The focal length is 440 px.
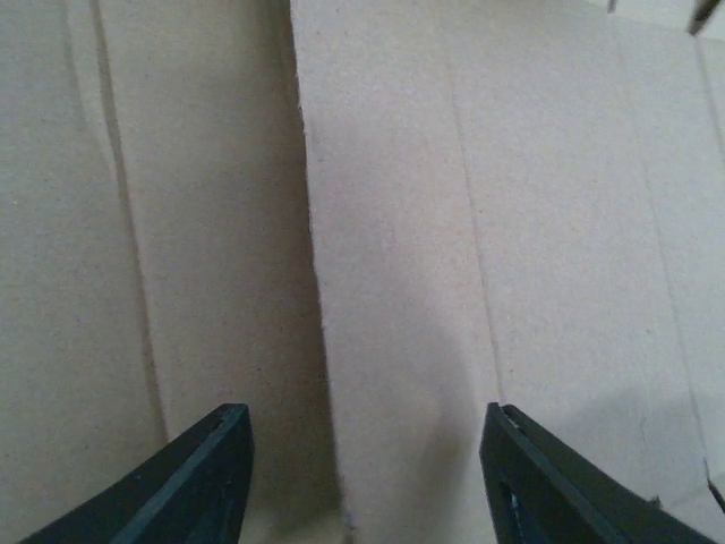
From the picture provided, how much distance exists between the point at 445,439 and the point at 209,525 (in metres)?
0.056

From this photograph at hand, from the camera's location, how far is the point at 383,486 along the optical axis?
0.099 metres

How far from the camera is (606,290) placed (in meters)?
0.135

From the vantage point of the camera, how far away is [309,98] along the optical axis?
10.5 centimetres

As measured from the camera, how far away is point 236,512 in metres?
0.084

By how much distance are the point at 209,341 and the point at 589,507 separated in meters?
0.078

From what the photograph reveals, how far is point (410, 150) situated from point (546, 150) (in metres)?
0.050

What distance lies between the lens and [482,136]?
12.8cm

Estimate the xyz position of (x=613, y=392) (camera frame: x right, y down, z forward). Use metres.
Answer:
(0.073, 0.035, 0.127)

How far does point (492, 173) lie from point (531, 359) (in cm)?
5.3

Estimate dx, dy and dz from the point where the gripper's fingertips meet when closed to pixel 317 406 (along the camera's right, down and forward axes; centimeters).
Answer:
(-1.2, -0.1, 1.4)

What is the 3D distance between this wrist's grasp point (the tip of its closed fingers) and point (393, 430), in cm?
1.0

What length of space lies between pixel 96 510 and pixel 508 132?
13.1cm

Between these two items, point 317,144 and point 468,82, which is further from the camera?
point 468,82

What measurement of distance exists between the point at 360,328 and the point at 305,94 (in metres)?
0.057

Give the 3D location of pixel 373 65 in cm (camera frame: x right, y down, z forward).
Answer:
(0.3, -5.3, 11.4)

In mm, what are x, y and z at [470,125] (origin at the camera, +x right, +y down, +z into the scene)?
(32, -42, 127)

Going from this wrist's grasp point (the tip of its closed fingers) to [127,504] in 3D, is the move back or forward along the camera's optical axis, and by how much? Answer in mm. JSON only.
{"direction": "back", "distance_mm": 39}

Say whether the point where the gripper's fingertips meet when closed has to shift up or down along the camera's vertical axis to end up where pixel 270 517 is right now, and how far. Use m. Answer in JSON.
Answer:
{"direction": "down", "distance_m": 0.022}

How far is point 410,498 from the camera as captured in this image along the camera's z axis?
10.0cm

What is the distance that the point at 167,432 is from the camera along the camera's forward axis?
0.096 metres

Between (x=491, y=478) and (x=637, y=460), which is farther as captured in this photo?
(x=637, y=460)

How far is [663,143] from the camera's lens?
165 millimetres

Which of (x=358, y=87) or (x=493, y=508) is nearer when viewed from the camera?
(x=493, y=508)

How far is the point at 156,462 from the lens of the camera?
6.7 cm
